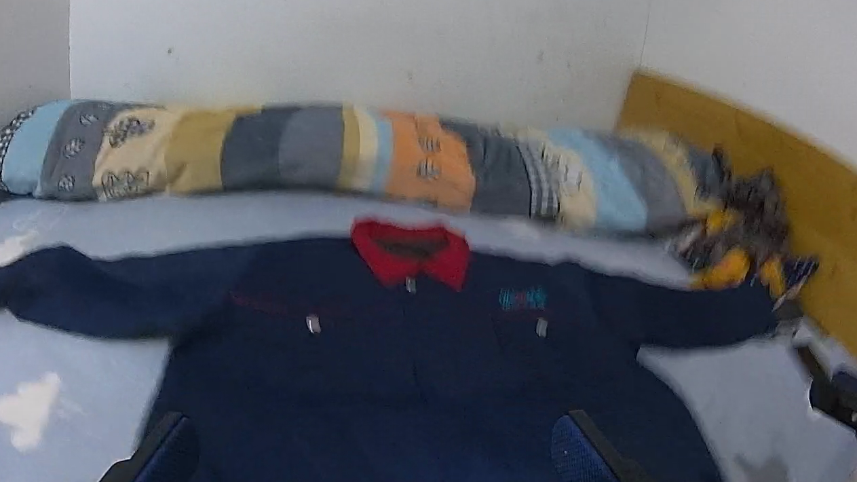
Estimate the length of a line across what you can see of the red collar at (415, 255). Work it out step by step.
Actual size: about 16.0 cm
Edges: (355, 250), (469, 261)
Size in pixels = sqrt((469 - 355)^2 + (261 - 250)^2) = 115 px
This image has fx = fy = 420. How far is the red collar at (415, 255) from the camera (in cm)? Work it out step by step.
Distance from the camera = focal length * actual size / size in pixels = 420 * 16.0 / 115 = 58.4 cm
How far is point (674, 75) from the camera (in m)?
1.15
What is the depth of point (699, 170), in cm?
71.7
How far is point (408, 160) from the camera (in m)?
0.73
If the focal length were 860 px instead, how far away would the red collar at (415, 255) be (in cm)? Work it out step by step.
Distance from the camera = focal length * actual size / size in pixels = 860 * 16.0 / 115 = 119.7 cm
